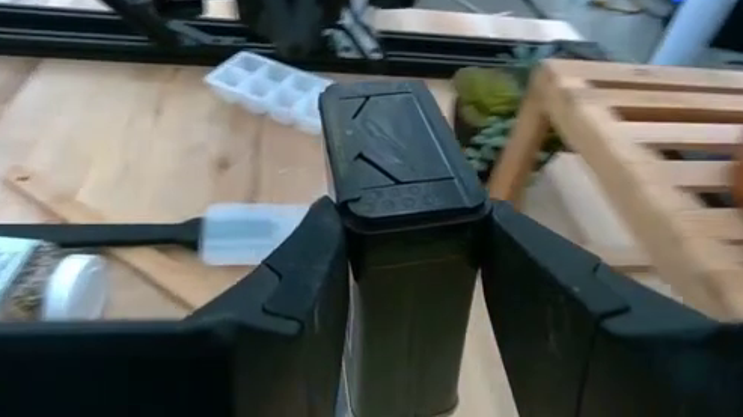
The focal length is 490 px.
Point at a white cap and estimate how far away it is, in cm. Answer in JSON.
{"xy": [76, 291], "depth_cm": 26.1}
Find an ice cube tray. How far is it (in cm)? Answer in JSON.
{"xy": [256, 83], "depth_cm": 47.1}
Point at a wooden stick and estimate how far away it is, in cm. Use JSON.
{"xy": [177, 274], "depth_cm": 31.3}
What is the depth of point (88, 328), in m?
0.035
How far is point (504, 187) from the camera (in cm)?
29.9
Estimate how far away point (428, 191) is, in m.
0.097
